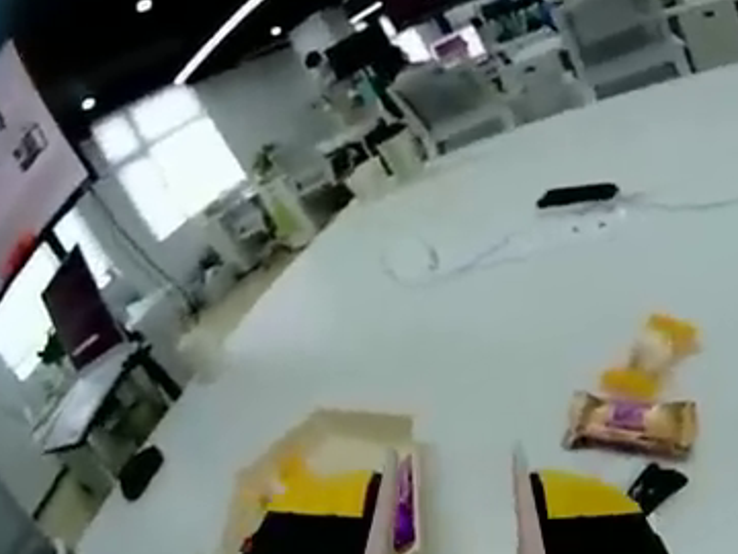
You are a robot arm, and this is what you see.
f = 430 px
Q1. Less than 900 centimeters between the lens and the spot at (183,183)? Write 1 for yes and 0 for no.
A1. 1

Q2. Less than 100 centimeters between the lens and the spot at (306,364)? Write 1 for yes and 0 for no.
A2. 1

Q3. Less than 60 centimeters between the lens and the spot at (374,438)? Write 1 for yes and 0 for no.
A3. 1

